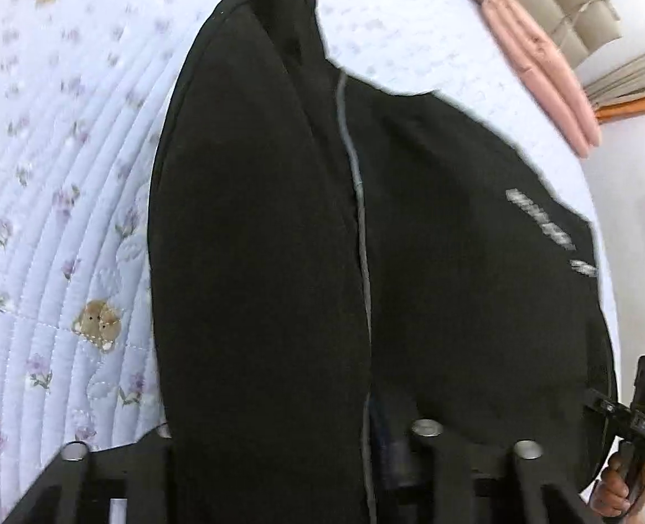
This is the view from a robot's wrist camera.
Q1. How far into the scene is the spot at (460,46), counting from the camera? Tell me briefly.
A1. Looking through the camera, the spot at (460,46) is about 536 mm away.

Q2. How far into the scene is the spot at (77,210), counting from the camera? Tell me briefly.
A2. Looking through the camera, the spot at (77,210) is about 119 mm away.

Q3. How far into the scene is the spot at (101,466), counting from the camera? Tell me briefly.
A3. Looking through the camera, the spot at (101,466) is about 58 mm away.

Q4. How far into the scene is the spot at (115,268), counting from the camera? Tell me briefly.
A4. Looking through the camera, the spot at (115,268) is about 123 mm away.

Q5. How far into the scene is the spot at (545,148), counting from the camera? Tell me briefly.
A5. Looking through the camera, the spot at (545,148) is about 685 mm away.

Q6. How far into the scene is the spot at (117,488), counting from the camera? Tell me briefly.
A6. Looking through the camera, the spot at (117,488) is about 56 mm away.

